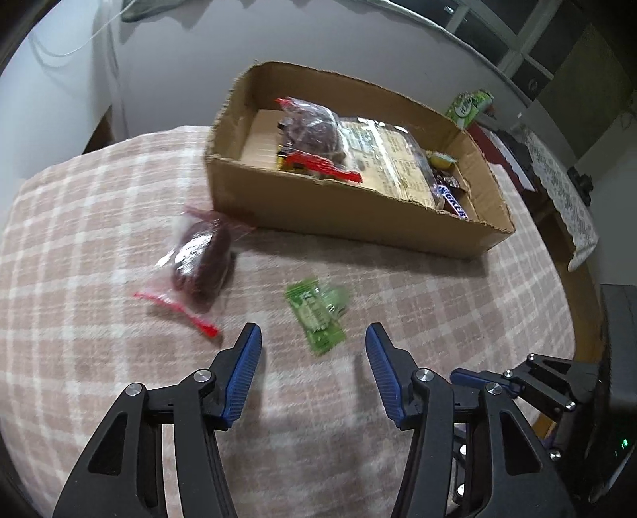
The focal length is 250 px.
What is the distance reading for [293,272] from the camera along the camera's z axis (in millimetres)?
165

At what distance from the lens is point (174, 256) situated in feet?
0.42

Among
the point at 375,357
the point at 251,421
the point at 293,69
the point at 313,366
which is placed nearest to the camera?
the point at 375,357

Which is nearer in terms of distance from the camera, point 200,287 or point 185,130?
point 200,287

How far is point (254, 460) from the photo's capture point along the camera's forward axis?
0.11 m

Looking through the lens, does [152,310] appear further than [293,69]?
No

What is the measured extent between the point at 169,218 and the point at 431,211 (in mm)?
182

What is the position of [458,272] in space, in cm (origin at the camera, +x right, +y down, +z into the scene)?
(13.9, 0.7, 20.7)

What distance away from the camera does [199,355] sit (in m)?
0.13

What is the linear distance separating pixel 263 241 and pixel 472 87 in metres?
0.97

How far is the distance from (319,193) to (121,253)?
0.476 ft

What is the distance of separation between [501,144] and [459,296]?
35.11 inches

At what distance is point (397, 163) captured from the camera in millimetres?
178

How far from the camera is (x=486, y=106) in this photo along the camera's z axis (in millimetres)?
581

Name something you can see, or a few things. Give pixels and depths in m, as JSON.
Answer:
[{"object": "green foil candy packet", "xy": [317, 316], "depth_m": 0.152}, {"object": "cardboard box", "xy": [350, 223], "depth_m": 0.161}]

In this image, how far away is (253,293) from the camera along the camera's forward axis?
0.15m

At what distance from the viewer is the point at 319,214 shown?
0.15 meters

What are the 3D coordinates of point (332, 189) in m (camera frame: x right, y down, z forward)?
(0.010, -0.040, 0.126)
